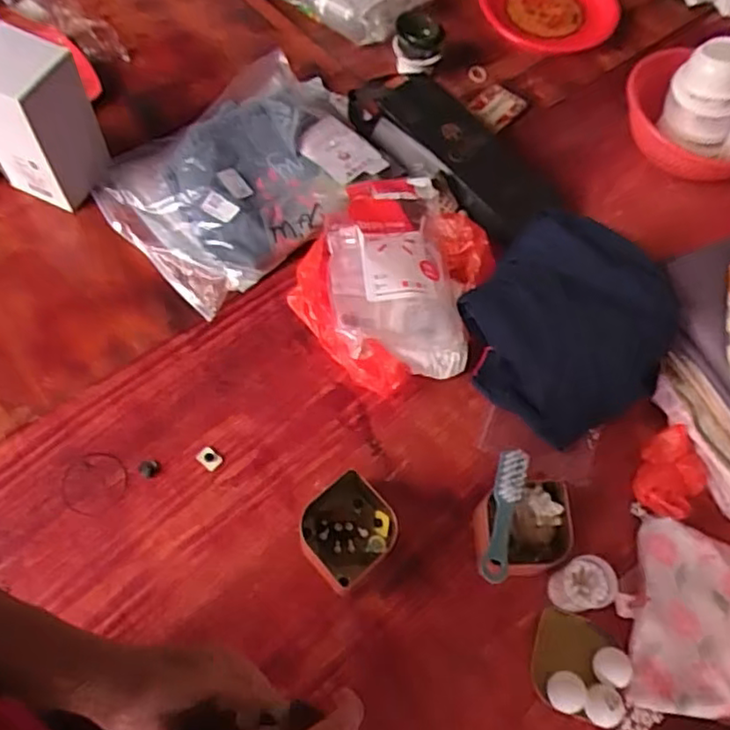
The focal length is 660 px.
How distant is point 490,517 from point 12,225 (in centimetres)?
77.0

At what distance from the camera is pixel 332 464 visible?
0.82m

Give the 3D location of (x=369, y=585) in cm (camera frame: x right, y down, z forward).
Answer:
(0.5, 24.9, 74.8)

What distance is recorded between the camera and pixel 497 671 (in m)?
0.72

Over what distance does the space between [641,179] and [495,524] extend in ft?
2.19

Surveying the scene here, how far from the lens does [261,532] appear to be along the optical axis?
2.515 feet

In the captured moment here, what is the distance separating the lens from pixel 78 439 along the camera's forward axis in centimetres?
79.8

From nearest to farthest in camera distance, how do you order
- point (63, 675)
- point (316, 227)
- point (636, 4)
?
point (63, 675) < point (316, 227) < point (636, 4)

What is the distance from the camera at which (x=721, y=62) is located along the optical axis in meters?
1.01

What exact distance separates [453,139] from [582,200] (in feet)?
0.77

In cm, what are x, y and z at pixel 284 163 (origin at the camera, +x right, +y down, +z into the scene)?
(-11.8, -29.6, 97.1)

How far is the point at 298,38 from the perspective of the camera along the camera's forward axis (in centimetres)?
124.6

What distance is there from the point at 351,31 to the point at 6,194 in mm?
658

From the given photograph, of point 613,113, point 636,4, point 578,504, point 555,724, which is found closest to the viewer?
point 555,724

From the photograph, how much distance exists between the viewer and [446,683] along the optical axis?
705 millimetres

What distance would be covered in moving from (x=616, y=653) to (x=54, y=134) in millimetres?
918

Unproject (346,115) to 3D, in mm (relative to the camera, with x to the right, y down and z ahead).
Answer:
(-31, -415, 1102)

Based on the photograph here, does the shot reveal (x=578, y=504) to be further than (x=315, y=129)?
No

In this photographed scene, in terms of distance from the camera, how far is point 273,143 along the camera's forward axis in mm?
963

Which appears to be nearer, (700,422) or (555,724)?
(555,724)

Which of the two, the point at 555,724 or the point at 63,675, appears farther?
the point at 555,724

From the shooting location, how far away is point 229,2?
47.25 inches

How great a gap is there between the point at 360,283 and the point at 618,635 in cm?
52.5
